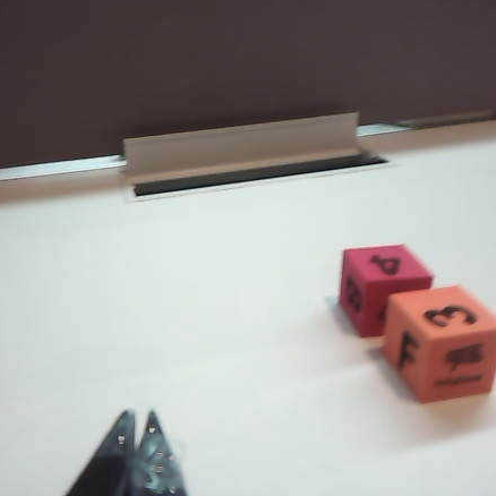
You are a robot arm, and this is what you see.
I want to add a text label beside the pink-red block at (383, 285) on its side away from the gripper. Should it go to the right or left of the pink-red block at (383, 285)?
right
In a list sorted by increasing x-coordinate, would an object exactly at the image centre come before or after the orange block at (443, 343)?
before
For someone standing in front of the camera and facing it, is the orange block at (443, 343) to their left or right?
left
